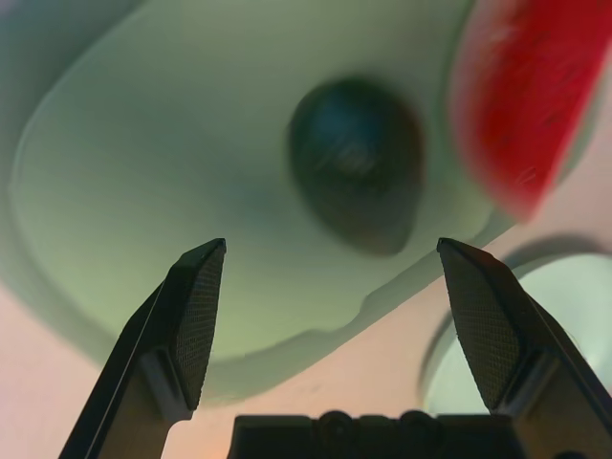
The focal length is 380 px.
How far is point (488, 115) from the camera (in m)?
0.19
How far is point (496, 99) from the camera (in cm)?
18.9
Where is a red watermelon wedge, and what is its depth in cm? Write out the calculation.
Position in the image: (528, 69)
Edge pixels: (455, 65), (581, 116)
Size in the image = sqrt((581 - 455)**2 + (116 - 65)**2) = 136 px
True size ~ 6.9 cm
Depth = focal length * true size / size in the image = 380 * 6.9 / 136 = 19.3 cm
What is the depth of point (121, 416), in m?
0.07
